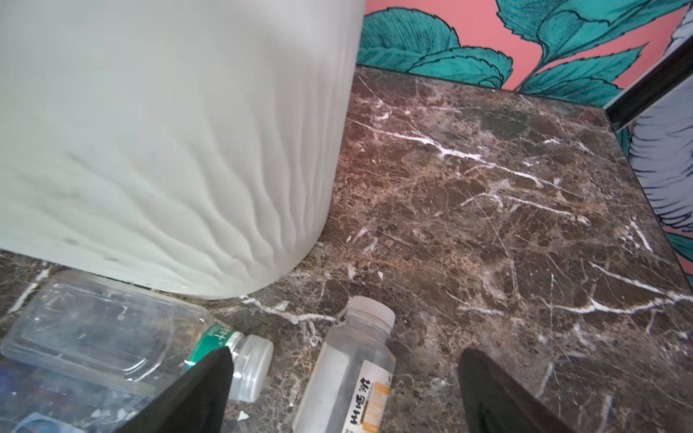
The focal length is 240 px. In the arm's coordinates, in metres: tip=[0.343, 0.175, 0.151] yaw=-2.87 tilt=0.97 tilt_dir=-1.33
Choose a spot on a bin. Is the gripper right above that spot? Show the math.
Bin: pixel (188, 144)
Spot straight below the gripper: (334, 365)
Offset right in the image ≈ -0.046 m
Offset up in the image ≈ 0.050 m
Image right, in the arm's axes = (cos(yaw), sin(yaw)) = (cos(-2.87), sin(-2.87)) = (-0.963, -0.268)
Image up, in the arm's axes = (-sin(yaw), cos(yaw)) = (0.268, -0.963)
Move = offset right × image right + offset up × image up = -0.046 × (-0.963, -0.268) + 0.050 × (0.268, -0.963) = (0.058, -0.036) m
New position = tip + move = (0.343, 0.175) + (0.058, -0.036) = (0.401, 0.139) m
Length of the move = √(0.058² + (-0.036)²) = 0.068 m
Lined up (within 0.02 m)? 0.068 ≥ 0.02, so no
